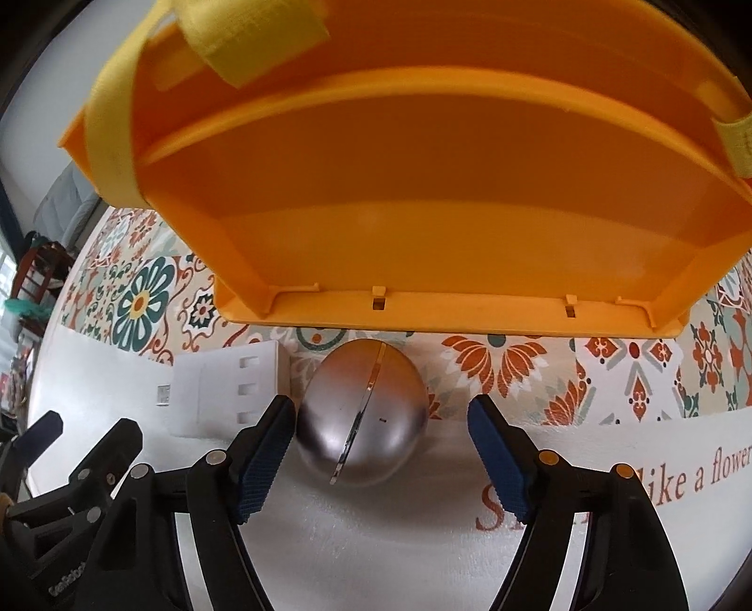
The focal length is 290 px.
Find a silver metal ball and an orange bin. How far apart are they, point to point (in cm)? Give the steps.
Silver metal ball: pixel (364, 408), depth ≈ 10.4 cm
Orange bin: pixel (481, 166), depth ≈ 6.7 cm
Gap across the image ≈ 8.1 cm
Depth gap = 10.4 − 6.7 = 3.7 cm
Distance = √(gap across the image² + depth gap²) = √(8.1² + 3.7²) = 8.9 cm
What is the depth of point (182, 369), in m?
0.137
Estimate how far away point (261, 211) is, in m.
0.092
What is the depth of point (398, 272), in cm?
12.3
